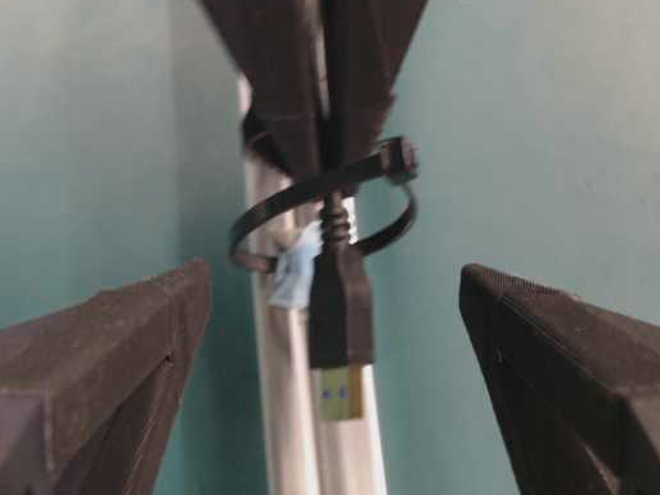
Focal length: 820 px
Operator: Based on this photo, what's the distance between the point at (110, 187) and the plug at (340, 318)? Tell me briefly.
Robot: Around 10.5cm.
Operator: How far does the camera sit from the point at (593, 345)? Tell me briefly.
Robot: The point at (593, 345) sits about 9.8cm away.
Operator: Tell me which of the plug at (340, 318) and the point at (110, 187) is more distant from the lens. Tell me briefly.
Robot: The point at (110, 187), I'd say.
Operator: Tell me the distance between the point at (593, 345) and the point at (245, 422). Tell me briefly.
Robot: Roughly 15.2cm in a straight line.
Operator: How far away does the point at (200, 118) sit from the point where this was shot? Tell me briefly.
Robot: The depth is 26.0cm.
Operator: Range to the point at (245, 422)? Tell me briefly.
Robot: Approximately 23.4cm.
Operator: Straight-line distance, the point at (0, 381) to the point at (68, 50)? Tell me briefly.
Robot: Close to 20.7cm.
